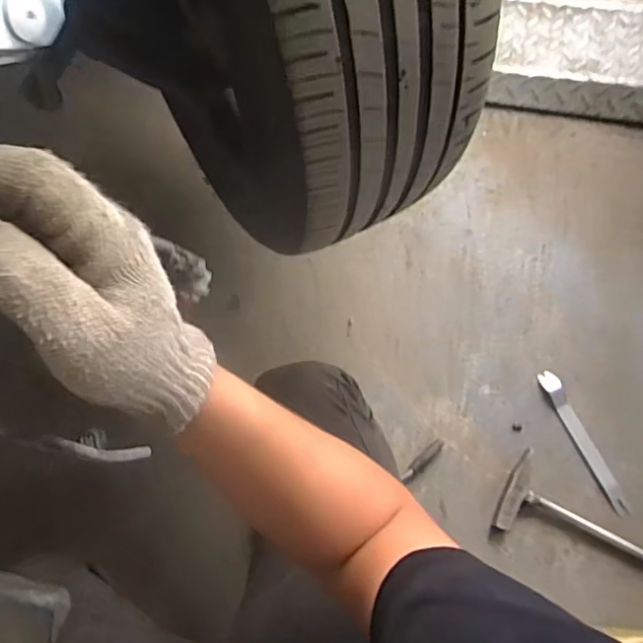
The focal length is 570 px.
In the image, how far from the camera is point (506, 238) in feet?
3.24

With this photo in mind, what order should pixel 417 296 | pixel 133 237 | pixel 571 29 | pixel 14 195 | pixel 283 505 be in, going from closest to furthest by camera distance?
pixel 14 195 → pixel 133 237 → pixel 283 505 → pixel 417 296 → pixel 571 29

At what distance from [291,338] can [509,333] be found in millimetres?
357

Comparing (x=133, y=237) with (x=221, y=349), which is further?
(x=221, y=349)

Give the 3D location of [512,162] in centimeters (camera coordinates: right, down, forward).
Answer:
(33.8, -28.3, 102.3)

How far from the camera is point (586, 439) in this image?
894mm

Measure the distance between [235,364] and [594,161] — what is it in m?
0.73

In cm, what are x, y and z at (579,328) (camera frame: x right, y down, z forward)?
(42.1, 1.2, 94.3)

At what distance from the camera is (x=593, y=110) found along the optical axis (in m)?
1.04

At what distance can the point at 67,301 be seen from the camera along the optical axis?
0.21 meters

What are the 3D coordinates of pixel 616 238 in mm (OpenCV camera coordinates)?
(505, -143, 992)

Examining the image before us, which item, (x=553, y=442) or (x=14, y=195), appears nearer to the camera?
(x=14, y=195)

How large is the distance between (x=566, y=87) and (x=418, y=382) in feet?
1.98

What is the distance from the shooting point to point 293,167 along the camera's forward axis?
0.46 meters

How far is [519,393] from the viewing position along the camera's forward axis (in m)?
0.92

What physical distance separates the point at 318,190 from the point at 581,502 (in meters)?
0.67

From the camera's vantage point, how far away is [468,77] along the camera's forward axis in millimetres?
459

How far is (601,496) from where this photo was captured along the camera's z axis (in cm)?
87.3

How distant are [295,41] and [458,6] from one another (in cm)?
12.6

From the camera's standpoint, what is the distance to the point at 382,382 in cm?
91.5

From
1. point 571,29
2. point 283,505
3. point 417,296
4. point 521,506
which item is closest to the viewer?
point 283,505

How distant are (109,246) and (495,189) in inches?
34.91

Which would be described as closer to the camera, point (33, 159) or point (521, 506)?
point (33, 159)
